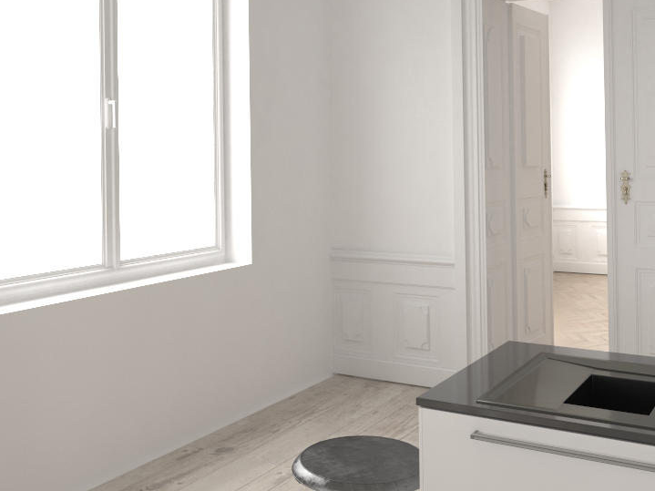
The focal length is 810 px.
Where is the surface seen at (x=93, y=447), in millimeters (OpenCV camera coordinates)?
(-1027, 879, 3640)

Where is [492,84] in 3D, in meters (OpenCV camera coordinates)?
(1.02, -0.99, 4.90)

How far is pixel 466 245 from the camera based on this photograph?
4.82m

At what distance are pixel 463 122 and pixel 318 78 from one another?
993mm

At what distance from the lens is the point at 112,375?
3710mm

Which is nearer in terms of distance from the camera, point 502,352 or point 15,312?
point 502,352

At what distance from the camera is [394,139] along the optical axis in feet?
16.5

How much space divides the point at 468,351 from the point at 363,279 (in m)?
0.80

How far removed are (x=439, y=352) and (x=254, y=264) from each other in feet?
4.21

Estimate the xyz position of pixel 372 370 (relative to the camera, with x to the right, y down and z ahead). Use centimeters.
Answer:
(28, 78, 525)

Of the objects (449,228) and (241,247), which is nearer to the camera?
(241,247)

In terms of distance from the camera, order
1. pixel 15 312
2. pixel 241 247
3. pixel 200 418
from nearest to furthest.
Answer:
pixel 15 312 < pixel 200 418 < pixel 241 247

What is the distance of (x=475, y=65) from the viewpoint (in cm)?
469

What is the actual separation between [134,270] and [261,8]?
1.67 meters

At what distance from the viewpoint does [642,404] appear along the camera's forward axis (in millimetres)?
1987

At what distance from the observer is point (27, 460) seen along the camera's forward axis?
3339 millimetres

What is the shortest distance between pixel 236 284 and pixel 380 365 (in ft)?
4.08

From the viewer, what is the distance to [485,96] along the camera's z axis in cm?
484

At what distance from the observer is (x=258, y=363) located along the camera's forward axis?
15.4 feet

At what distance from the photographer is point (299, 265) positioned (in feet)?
16.4

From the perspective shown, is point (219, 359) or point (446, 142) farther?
point (446, 142)

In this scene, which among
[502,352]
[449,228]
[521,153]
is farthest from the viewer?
[521,153]

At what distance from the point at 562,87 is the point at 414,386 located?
572 cm
